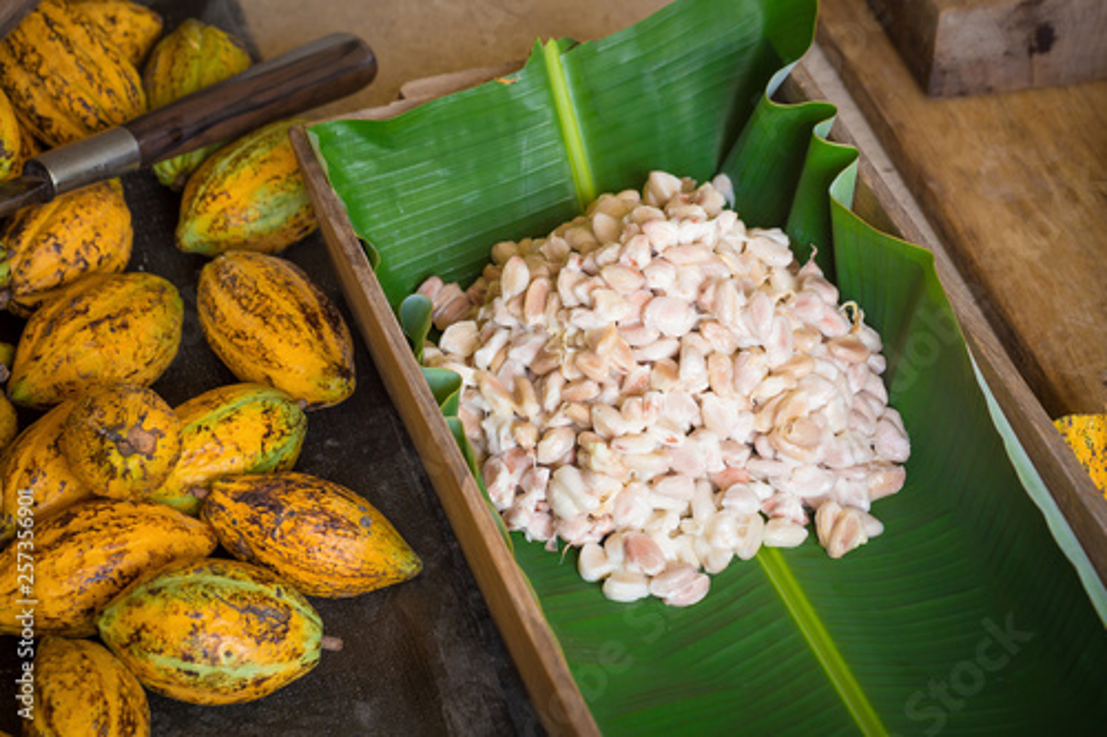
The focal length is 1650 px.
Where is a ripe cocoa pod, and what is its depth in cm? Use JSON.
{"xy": [213, 631], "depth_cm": 113.5}
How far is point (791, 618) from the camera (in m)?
1.22
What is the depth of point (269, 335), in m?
1.29
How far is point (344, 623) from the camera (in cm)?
126.6
